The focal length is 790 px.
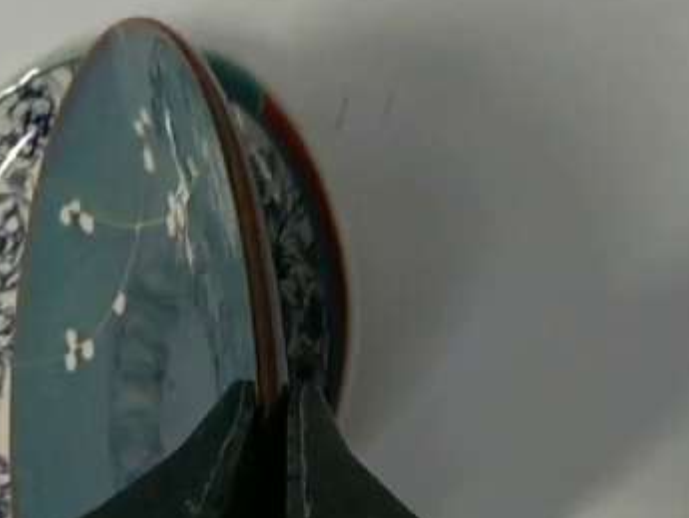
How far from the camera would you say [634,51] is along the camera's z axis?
0.247 metres

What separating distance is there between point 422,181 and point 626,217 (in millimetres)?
67

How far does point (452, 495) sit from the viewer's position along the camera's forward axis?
254mm

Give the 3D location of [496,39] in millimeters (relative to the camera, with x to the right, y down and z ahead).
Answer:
(50, -72, 266)

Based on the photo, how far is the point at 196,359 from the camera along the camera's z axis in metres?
0.186

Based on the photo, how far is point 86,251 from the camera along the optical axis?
0.715 ft

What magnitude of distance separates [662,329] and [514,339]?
0.143 ft

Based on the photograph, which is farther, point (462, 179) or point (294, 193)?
point (462, 179)

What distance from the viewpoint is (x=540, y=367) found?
0.247m

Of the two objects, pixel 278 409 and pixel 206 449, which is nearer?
pixel 206 449

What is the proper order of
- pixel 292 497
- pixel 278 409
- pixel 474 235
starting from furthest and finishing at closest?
pixel 474 235 > pixel 278 409 > pixel 292 497

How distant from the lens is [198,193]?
18.1 centimetres

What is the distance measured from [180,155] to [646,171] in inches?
5.54

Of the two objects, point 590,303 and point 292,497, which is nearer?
point 292,497

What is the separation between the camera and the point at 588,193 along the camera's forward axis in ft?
0.813

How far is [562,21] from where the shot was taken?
25.8cm

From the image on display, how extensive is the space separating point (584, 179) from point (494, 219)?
0.030 metres

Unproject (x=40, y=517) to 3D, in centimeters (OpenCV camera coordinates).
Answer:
(-9.0, 7.6, 22.3)

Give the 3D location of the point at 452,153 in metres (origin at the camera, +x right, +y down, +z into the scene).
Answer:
(0.036, -0.035, 0.268)

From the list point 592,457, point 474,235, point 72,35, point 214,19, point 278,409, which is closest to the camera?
point 278,409

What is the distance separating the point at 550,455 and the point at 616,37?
0.131 meters

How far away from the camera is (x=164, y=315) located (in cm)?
19.5

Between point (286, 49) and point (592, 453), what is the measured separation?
18.0cm
